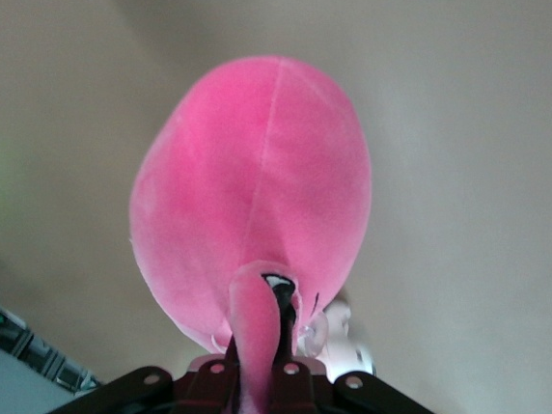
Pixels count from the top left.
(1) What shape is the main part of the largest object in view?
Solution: It is a rounded, egg-like shape.
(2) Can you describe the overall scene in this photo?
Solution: A soft, fuzzy pink object with a visible seam fills the middle of the view, near black gripper parts at the bottom edge. The background is a plain, blurry greyish surface. Some white and dark items are partly visible toward the lower right and lower left.
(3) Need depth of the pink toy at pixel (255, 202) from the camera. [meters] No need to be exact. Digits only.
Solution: 0.17
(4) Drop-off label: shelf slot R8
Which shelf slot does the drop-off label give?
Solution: The label gives shelf slot R8.
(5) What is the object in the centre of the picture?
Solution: A pink plush toy
